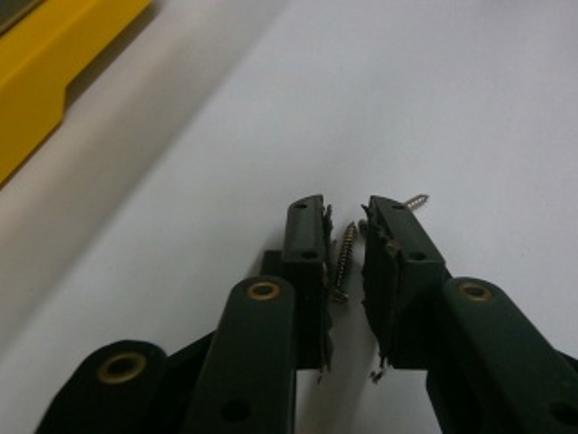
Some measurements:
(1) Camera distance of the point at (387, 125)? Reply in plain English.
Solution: In camera coordinates, the point at (387, 125) has a depth of 13.5 cm.
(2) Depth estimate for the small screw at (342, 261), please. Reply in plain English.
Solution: Relative to the camera, the small screw at (342, 261) sits at a depth of 10.8 cm.
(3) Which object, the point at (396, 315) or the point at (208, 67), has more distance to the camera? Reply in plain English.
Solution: Depth comparison of the point at (396, 315) and the point at (208, 67): the farther is the point at (208, 67).
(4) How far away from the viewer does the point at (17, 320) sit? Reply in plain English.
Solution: The point at (17, 320) appears at a camera distance of 10.9 cm.
